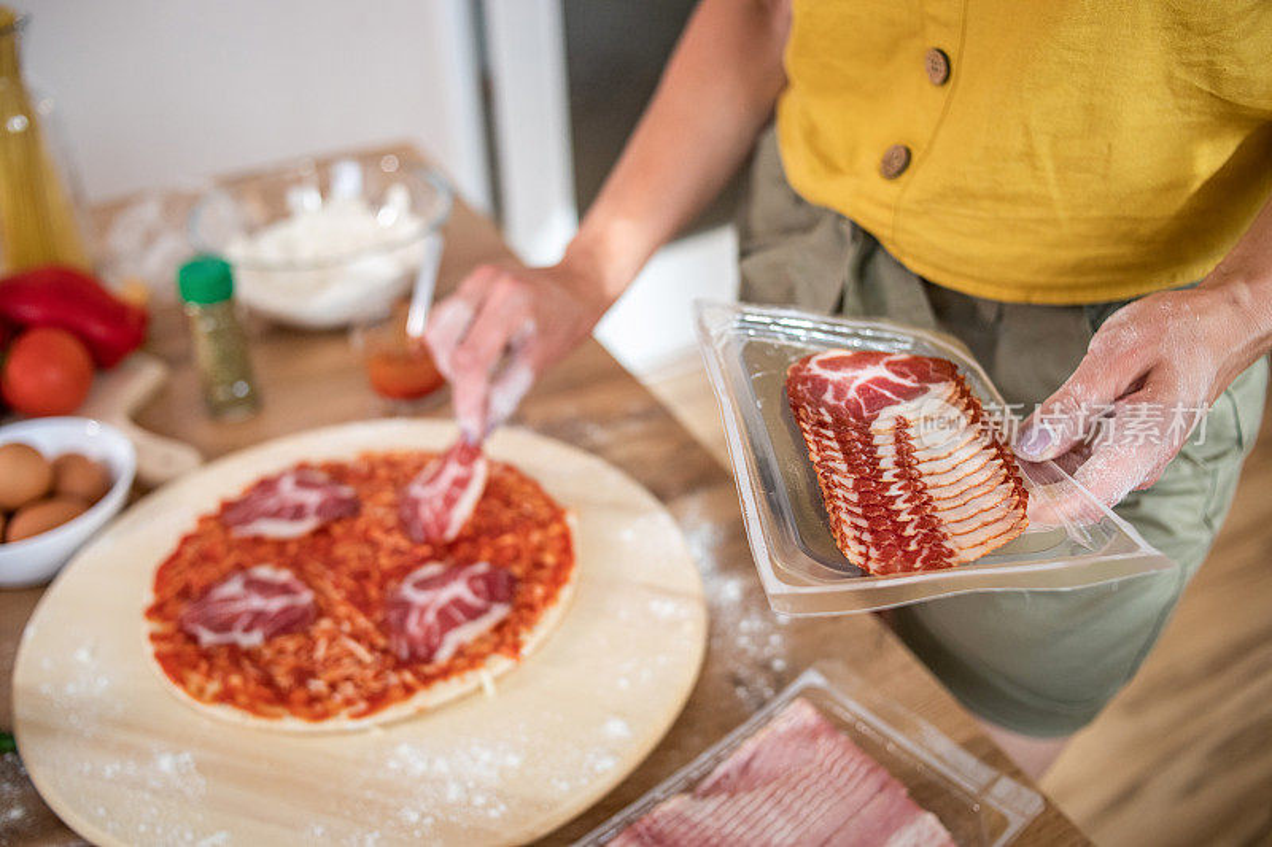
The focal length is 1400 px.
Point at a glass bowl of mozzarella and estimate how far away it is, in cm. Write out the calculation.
Location: (326, 237)
Endpoints: (196, 247), (444, 221)
Apparent size = sqrt((444 - 196)**2 + (247 - 221)**2) = 249 px
Real size ~ 22.9 cm
Distance = focal length * real size / apparent size = 1400 * 22.9 / 249 = 128.8 cm
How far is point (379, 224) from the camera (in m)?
1.325
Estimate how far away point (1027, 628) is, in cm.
84.3
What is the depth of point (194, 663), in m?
0.906
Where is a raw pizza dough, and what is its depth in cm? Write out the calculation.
Location: (396, 709)
Endpoints: (190, 706), (555, 630)
Apparent size = sqrt((555 - 190)**2 + (706 - 630)**2) = 373 px
Real size ~ 23.4 cm
Distance = focal length * real size / apparent size = 1400 * 23.4 / 373 = 87.8 cm
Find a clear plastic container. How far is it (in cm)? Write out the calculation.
Location: (797, 496)
Endpoints: (708, 372), (1172, 566)
Apparent size = sqrt((1172 - 708)**2 + (566 - 372)**2) = 503 px
Real size ~ 22.6 cm
Distance = focal length * real size / apparent size = 1400 * 22.6 / 503 = 62.9 cm
